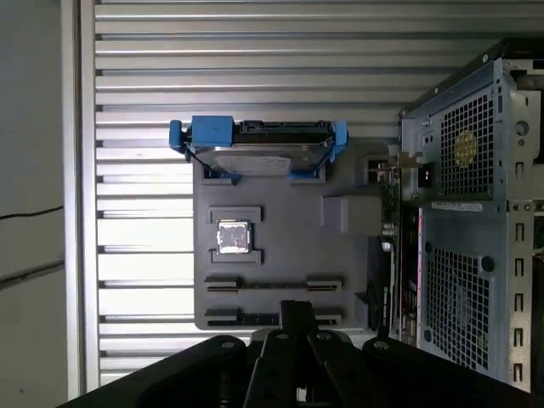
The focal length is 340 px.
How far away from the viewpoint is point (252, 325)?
1.185 feet

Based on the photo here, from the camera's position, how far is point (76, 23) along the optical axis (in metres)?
0.38

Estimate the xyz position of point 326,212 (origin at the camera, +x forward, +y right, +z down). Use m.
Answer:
(0.352, 0.057, 0.004)

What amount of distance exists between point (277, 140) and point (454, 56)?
11.22 inches

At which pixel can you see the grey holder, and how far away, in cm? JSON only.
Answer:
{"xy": [289, 221], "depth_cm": 36.8}

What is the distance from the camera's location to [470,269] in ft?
0.81

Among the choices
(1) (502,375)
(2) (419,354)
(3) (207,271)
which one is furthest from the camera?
(3) (207,271)

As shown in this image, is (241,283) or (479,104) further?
(241,283)

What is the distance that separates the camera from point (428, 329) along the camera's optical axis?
0.31 m

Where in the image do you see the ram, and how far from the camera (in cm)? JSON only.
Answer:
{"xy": [270, 286], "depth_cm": 36.3}

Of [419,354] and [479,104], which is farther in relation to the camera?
[479,104]

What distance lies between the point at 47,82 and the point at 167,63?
1.10m

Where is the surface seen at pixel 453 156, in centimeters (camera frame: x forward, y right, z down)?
(29.3, 15.9, -4.5)

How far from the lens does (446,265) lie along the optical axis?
0.28 meters

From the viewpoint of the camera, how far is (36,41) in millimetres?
1178

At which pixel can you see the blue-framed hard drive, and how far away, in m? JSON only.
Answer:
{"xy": [259, 147], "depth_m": 0.226}

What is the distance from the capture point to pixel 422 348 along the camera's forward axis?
31.7 cm

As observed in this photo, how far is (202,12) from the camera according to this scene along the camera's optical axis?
1.224 feet

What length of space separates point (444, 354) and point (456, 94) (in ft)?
0.71

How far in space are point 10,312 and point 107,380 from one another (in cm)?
113.2
